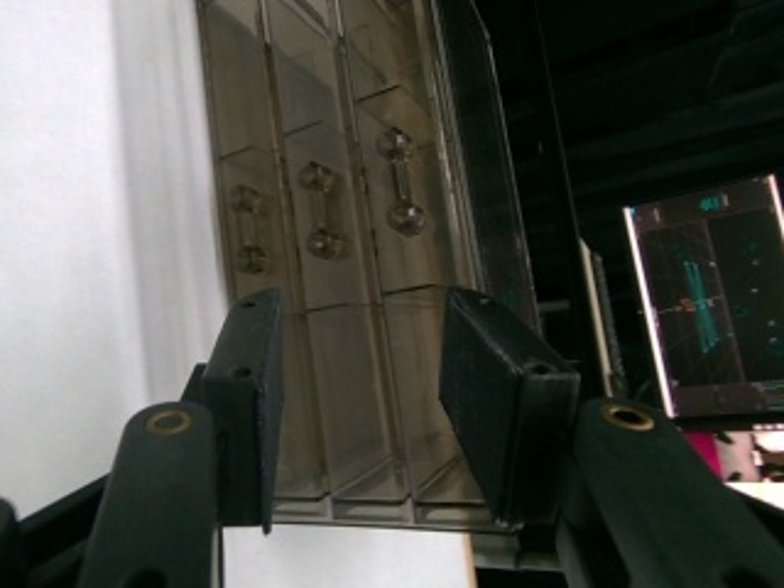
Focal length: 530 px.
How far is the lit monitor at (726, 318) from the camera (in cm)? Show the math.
Real size ≈ 57.5 cm
Endpoints: (698, 192), (748, 412)
Apparent size = √((748 − 698)² + (412 − 192)²) = 226 px
Distance from the camera = focal length × real size / apparent size = 530 × 57.5 / 226 = 134.8 cm
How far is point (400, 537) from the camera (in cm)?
33.3
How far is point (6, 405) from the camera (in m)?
0.14
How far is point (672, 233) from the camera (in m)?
1.42
